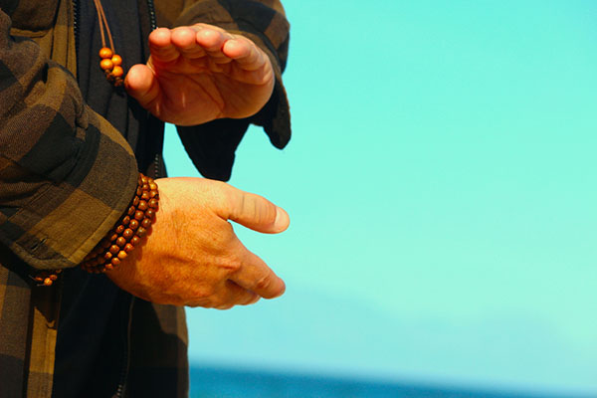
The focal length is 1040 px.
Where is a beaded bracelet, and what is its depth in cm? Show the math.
Position in the image: (118, 234)
Edges: (44, 285), (158, 196)
Apparent size = sqrt((158 - 44)^2 + (285 - 196)^2) = 145 px
Physical size: about 8.8 cm
Distance from the camera = focal length * physical size / apparent size = 1040 * 8.8 / 145 = 63.1 cm
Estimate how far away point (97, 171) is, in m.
0.616
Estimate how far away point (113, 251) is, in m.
0.629
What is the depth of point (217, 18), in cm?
84.5
